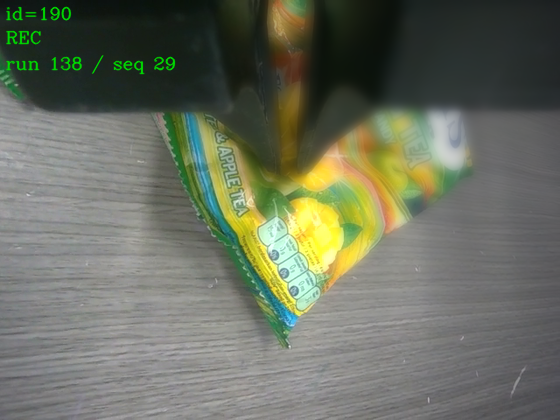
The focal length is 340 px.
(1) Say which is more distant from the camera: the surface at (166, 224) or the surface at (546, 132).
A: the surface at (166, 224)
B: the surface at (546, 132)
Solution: B
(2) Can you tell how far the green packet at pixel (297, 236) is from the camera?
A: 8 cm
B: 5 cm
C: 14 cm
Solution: C
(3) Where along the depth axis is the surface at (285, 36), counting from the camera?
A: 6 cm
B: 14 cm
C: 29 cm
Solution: B
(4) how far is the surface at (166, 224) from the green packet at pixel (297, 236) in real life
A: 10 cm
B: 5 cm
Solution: B
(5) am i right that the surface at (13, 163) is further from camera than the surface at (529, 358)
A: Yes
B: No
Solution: B
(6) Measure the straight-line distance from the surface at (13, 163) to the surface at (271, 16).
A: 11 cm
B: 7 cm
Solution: A
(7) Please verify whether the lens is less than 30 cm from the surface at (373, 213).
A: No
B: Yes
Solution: B
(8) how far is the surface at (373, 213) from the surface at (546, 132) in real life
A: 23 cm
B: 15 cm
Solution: A
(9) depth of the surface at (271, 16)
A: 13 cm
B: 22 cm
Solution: A
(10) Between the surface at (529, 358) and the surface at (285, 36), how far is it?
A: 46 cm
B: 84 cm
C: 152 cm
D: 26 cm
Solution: D
